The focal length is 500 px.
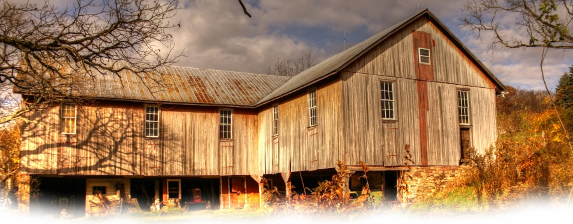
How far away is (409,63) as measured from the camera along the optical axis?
1977cm

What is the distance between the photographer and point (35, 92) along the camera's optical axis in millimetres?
9453

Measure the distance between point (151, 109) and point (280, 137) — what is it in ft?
19.3

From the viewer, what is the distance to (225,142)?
928 inches

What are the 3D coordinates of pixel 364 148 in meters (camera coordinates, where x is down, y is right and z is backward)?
(1.32, 2.82, -18.23)

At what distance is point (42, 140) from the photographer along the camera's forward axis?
20500 millimetres

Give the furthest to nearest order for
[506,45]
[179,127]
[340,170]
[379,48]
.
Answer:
[179,127] > [379,48] > [506,45] > [340,170]

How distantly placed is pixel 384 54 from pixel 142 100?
1042 cm

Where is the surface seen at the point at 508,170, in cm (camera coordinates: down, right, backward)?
(152, 573, -1304)

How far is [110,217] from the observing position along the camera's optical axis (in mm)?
21000

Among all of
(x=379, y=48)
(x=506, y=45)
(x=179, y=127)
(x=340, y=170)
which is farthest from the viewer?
(x=179, y=127)

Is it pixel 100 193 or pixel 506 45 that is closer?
pixel 506 45

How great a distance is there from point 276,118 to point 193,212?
5822 millimetres

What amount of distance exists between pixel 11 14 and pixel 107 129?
44.5 ft

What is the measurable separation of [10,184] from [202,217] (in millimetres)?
9455

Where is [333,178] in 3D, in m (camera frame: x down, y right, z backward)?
(0.90, 0.63, -6.81)

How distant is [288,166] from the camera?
69.6 feet

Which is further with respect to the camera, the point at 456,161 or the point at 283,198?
the point at 456,161

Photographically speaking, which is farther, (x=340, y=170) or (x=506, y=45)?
(x=506, y=45)

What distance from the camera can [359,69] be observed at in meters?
18.7

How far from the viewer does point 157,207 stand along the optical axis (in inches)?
934

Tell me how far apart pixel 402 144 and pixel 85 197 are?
47.0ft

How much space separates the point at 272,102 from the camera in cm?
2291
